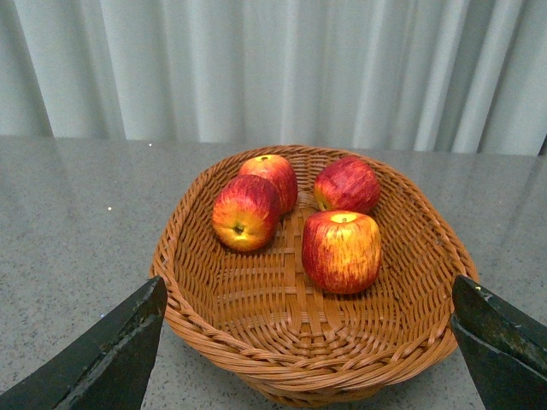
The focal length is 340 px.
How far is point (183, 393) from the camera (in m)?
0.23
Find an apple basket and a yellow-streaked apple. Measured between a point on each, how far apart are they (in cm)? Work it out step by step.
Apple basket: pixel (308, 346), depth ≈ 24.9 cm
Yellow-streaked apple: pixel (272, 166), depth ≈ 37.1 cm
Difference in the image plane ≈ 14.9 cm
Depth difference = 37.1 - 24.9 = 12.2 cm
Straight-line distance = √(difference in the image plane² + depth difference²) = √(14.9² + 12.2²) = 19.3 cm
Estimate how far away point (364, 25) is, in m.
0.57
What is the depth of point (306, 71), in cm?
61.0
